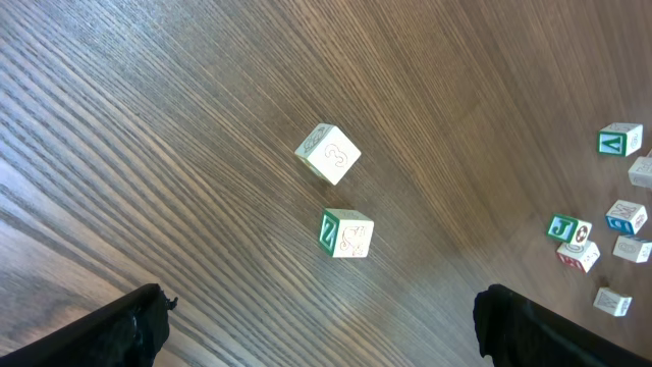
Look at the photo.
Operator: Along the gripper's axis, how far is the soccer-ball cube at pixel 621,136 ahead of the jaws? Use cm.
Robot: 29.1
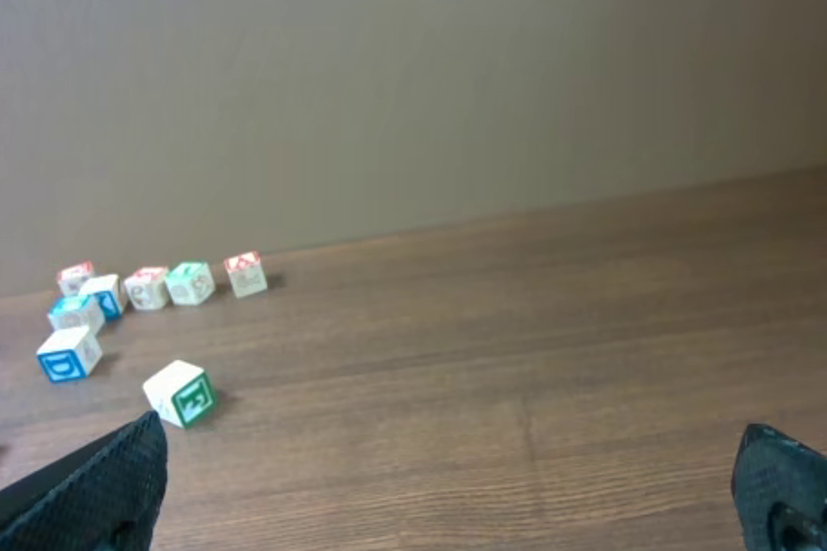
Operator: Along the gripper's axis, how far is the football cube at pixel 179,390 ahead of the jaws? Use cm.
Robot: 23.8
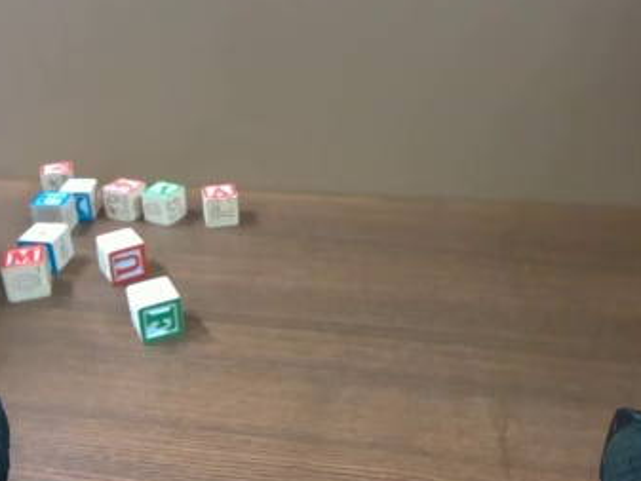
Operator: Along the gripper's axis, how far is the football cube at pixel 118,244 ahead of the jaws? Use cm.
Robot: 35.2
